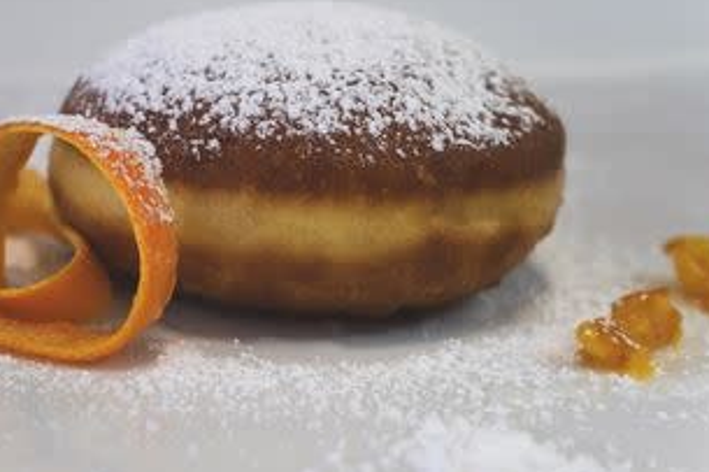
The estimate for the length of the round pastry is 8.2 centimeters.
